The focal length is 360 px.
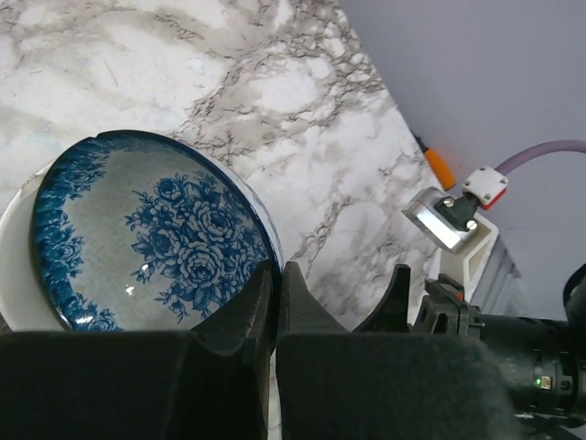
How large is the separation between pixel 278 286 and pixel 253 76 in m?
0.256

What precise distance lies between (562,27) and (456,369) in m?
0.444

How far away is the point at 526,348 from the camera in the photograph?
0.203 meters

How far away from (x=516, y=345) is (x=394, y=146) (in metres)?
0.285

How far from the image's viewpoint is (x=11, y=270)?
0.456ft

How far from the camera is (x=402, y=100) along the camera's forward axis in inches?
19.02

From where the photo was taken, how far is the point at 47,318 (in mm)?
148

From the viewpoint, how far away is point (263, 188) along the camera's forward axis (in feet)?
1.047

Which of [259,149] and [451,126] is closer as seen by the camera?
[259,149]

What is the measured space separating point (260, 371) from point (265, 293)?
0.029 metres

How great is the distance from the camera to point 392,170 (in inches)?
16.88

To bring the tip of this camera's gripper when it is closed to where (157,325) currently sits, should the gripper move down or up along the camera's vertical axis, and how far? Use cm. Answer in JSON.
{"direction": "down", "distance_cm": 2.6}

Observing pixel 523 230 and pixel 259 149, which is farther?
pixel 523 230

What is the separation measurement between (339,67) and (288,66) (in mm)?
72

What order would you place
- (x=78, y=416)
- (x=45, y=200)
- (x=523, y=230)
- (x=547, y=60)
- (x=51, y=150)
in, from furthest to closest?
1. (x=523, y=230)
2. (x=547, y=60)
3. (x=51, y=150)
4. (x=45, y=200)
5. (x=78, y=416)

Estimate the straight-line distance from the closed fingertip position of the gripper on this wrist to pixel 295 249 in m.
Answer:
0.182

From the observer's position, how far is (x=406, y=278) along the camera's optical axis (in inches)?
11.20

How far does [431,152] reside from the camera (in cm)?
50.6

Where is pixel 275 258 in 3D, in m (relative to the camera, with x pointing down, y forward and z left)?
(0.013, 0.136, 0.008)

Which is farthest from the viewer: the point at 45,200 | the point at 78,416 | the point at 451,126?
the point at 451,126

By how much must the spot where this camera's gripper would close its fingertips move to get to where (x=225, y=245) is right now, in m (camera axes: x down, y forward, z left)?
(-0.010, 0.008, 0.024)

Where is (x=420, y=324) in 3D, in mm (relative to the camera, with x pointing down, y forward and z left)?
(51, 181, -63)

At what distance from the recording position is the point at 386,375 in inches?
1.23

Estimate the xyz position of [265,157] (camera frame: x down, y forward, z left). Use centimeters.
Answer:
(-6.1, 32.5, 2.8)

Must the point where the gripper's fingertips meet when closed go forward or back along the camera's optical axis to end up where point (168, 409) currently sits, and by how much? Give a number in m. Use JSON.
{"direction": "back", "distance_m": 0.114}

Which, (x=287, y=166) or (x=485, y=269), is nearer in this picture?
(x=287, y=166)

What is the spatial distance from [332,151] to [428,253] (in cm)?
18.4
